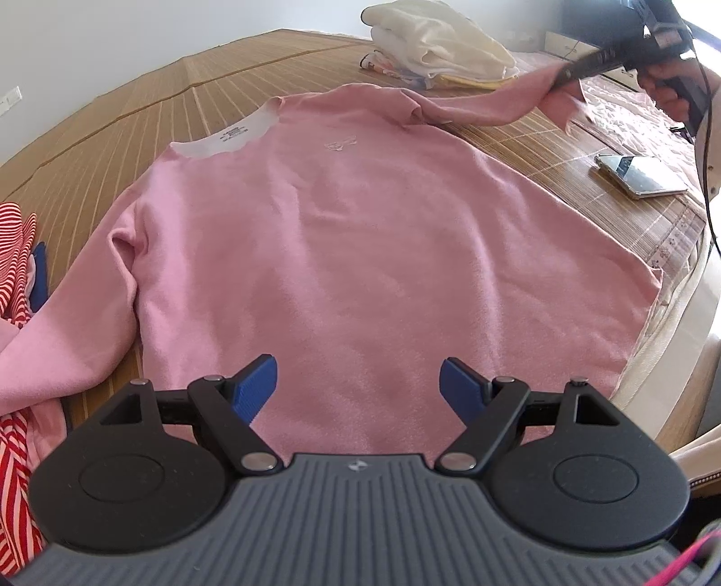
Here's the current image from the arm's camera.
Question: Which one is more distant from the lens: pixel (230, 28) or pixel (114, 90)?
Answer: pixel (230, 28)

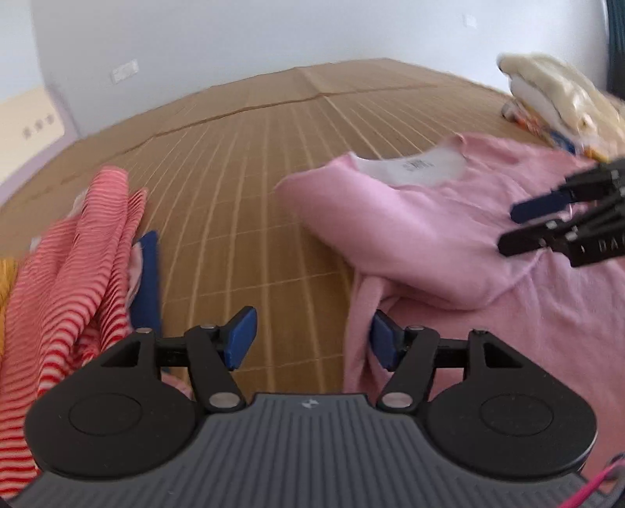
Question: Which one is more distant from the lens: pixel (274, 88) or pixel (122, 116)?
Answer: pixel (122, 116)

